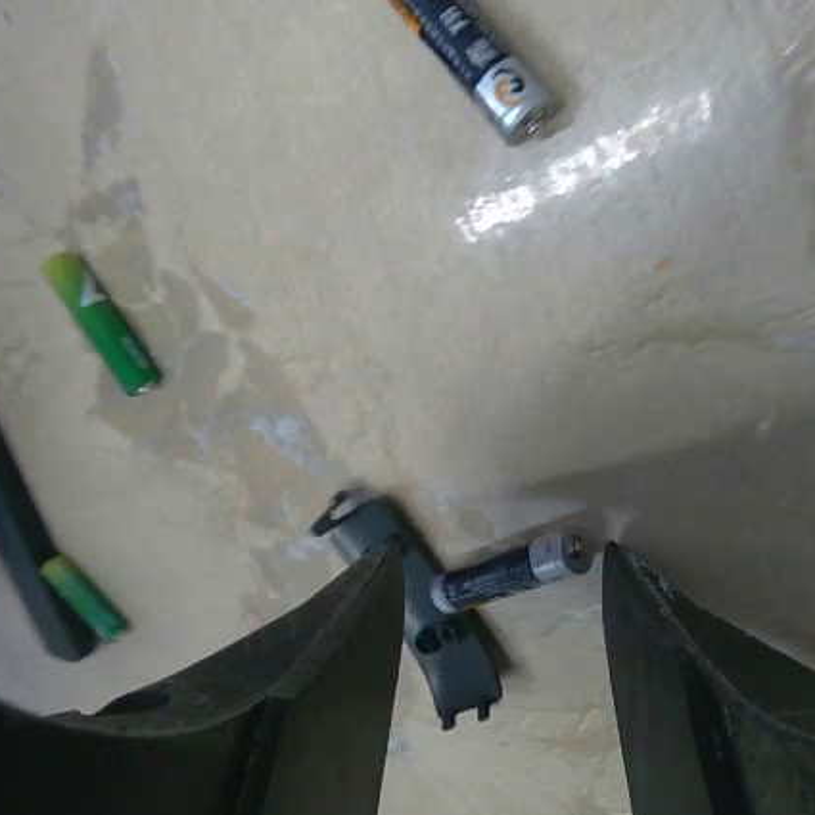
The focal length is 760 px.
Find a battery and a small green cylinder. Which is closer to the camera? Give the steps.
Battery: pixel (518, 104), depth ~ 11.3 cm
Small green cylinder: pixel (121, 349), depth ~ 20.8 cm
Depths: 11.3 < 20.8
Closer: battery
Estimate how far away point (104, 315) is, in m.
0.208
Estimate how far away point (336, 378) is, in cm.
17.4
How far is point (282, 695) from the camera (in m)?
0.077
